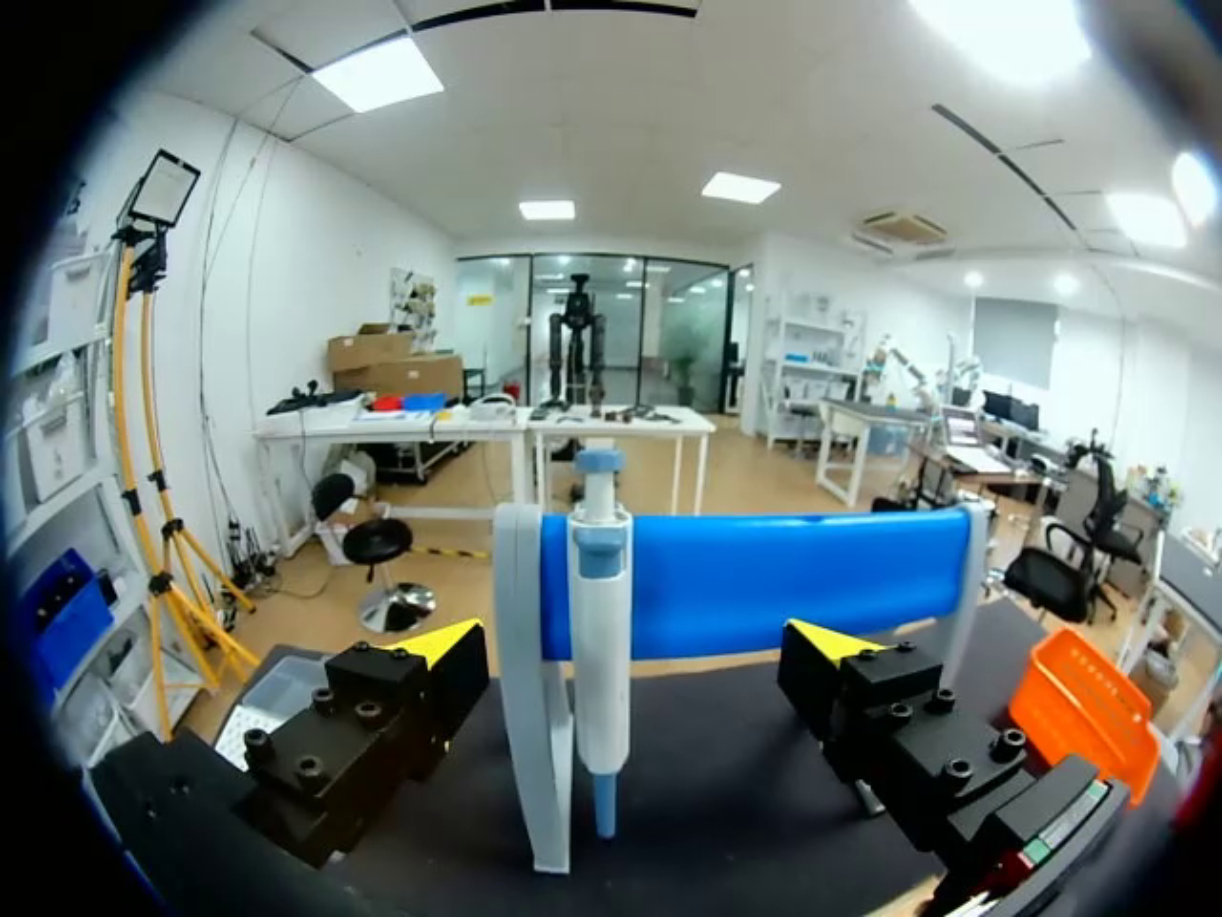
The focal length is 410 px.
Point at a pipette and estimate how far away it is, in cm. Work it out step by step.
Location: (598, 631)
Edge pixels: (571, 641), (631, 641)
Size in pixels = 631 - 571 = 60 px
Real size ≈ 2.3 cm
Distance from the camera = focal length · real size / size in pixels = 410 · 2.3 / 60 = 15.7 cm
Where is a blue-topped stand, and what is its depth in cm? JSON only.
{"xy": [764, 574], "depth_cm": 18.2}
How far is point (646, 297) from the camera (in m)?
5.316
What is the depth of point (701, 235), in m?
4.682
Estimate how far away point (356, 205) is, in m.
2.179
